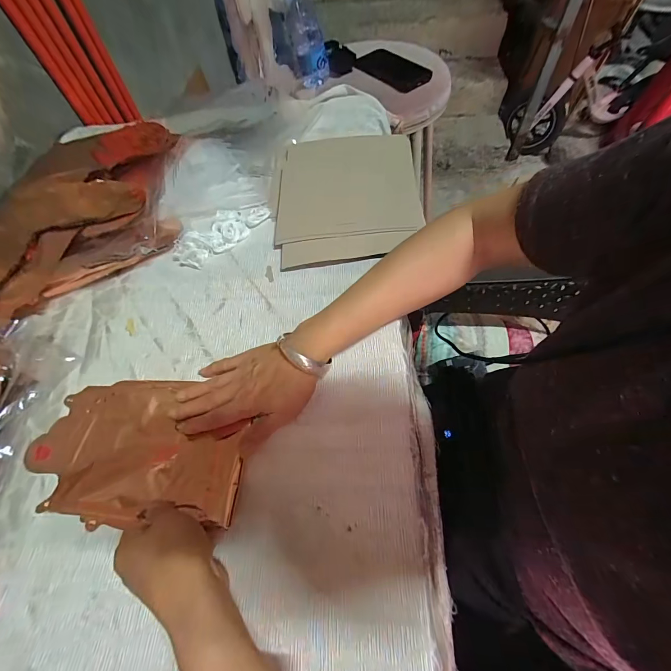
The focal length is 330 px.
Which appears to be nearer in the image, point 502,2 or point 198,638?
point 198,638

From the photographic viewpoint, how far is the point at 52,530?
31.5 cm

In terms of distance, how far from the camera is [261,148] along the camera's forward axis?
550mm

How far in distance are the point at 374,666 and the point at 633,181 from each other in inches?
15.18

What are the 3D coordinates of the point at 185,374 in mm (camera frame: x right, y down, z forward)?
(-174, 46, 385)

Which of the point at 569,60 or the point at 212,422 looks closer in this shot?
the point at 212,422

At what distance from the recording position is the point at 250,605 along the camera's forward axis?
26.6 cm

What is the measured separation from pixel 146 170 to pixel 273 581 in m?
0.588

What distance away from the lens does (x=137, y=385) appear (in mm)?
378

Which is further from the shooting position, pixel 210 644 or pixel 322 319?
pixel 322 319

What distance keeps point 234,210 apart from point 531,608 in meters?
0.610

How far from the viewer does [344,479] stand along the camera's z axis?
12.09 inches

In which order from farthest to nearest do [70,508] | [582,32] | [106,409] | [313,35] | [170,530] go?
[582,32], [313,35], [106,409], [70,508], [170,530]

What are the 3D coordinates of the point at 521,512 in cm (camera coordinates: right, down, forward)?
(18.9, 18.1, 33.8)

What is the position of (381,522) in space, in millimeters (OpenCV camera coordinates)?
(40, 161, 286)

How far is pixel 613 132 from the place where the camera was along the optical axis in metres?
1.582

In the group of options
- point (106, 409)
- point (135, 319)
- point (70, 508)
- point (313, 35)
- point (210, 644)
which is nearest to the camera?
point (210, 644)

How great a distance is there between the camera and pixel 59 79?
64.1 centimetres

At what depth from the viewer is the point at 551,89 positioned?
1328mm

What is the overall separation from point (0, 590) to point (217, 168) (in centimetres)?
55.0

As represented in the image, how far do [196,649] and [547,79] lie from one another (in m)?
1.883

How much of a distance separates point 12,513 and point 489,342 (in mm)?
687

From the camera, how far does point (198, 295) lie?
1.439 feet
